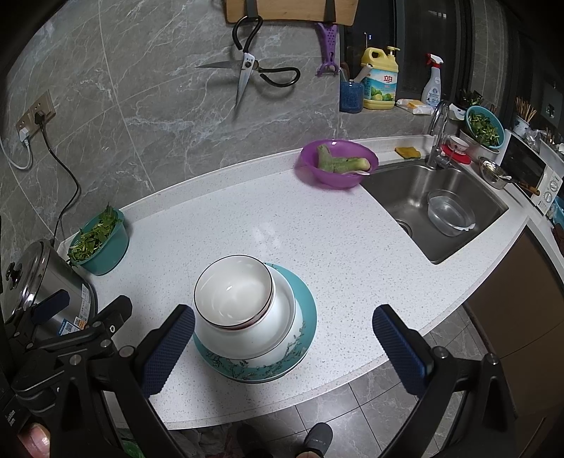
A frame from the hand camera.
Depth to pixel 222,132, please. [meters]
0.506 m
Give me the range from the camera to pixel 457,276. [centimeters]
37.1 cm
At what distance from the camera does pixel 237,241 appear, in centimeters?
48.5 cm
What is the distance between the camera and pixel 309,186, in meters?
0.599 m
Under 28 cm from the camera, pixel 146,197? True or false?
false
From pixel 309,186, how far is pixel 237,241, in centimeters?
26.5 cm
